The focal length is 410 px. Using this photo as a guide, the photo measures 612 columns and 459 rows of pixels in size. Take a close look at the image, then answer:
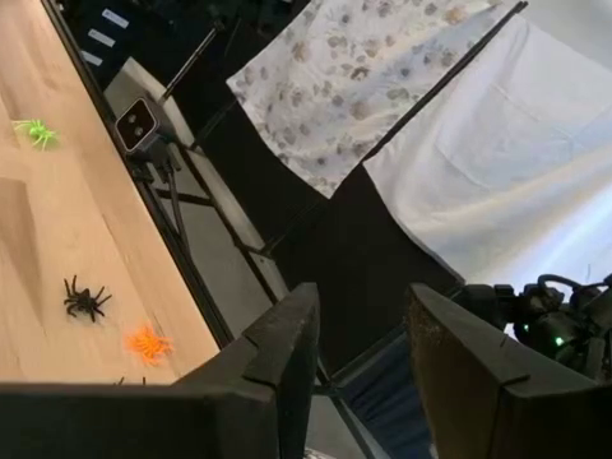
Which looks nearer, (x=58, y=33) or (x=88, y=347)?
(x=88, y=347)

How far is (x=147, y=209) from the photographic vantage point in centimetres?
39.1

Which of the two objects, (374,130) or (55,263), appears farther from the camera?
(374,130)

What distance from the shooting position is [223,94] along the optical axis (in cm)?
274.5

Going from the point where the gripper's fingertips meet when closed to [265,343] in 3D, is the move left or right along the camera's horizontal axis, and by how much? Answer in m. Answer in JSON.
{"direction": "left", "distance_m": 0.023}

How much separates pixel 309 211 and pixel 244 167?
0.605 m

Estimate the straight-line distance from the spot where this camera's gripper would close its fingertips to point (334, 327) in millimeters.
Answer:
2095

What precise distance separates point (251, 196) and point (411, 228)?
44.02 inches

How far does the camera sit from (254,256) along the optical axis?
98.52 inches

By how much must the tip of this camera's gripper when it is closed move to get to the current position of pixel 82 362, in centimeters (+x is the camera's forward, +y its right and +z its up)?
(13.5, -14.5, -5.7)

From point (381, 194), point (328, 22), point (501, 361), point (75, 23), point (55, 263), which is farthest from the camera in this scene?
point (328, 22)

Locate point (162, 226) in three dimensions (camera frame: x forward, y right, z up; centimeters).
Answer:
(38.7, -13.1, 0.3)

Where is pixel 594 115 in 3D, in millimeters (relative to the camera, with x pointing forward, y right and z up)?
(1494, 1094, 433)

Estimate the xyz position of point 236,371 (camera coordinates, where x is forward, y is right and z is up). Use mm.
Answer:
(62, -10, -21)

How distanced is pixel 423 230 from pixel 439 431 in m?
1.806

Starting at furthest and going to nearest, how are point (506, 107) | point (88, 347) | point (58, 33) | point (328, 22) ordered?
point (328, 22) → point (506, 107) → point (58, 33) → point (88, 347)

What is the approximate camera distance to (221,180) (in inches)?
107.00

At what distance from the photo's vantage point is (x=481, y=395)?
0.065m

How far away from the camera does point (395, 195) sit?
192.7 centimetres

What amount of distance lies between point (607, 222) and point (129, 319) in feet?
5.472

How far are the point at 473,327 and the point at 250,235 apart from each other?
8.330ft

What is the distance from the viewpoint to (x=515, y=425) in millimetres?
55

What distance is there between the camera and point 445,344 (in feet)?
0.255

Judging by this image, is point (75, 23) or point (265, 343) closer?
point (265, 343)

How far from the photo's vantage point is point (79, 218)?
31.9 centimetres

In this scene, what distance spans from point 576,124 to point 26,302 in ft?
5.962

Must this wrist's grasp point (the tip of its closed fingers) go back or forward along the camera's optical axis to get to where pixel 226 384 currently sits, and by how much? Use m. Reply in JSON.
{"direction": "back", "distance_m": 0.050}
